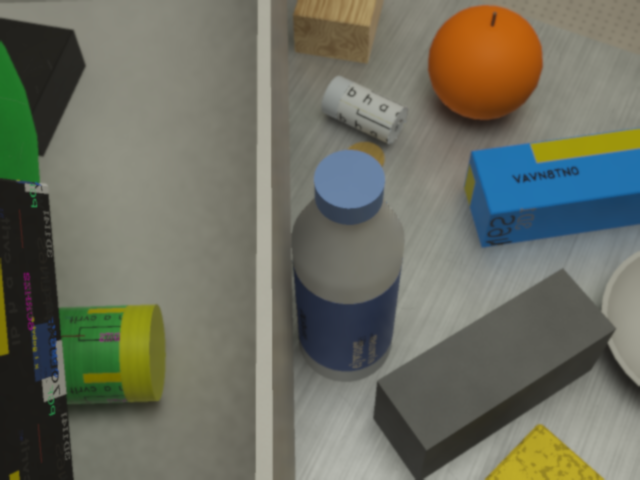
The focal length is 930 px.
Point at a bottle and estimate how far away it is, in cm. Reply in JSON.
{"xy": [347, 269], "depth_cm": 41.4}
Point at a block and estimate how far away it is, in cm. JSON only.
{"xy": [490, 373], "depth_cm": 46.0}
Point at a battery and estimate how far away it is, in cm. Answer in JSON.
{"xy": [364, 109], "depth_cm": 58.5}
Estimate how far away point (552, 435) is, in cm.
45.7
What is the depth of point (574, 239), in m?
0.561
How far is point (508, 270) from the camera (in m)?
0.551
